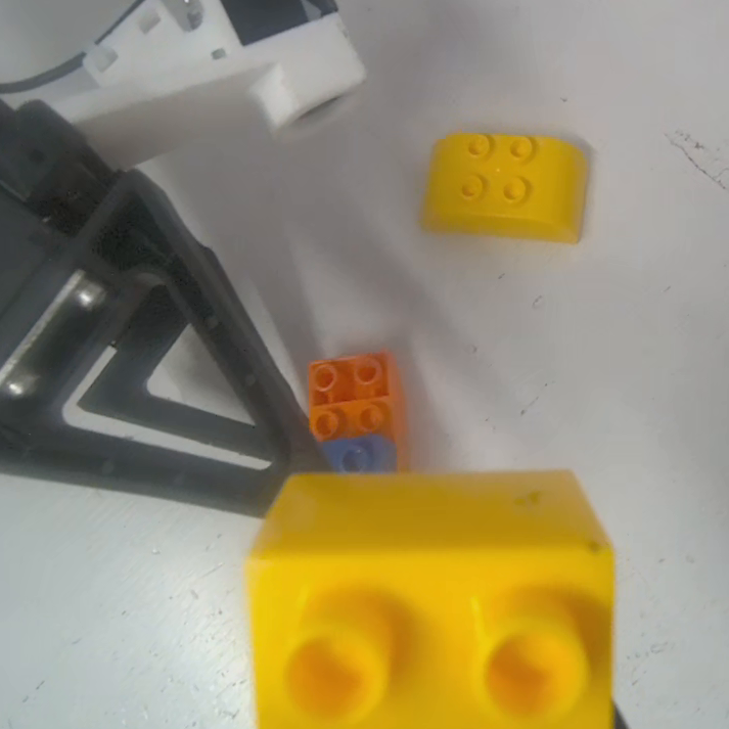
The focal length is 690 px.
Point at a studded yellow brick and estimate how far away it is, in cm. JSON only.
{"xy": [433, 590], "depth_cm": 6.4}
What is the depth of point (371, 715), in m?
0.064
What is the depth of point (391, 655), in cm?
6.4
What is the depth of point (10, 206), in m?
0.140
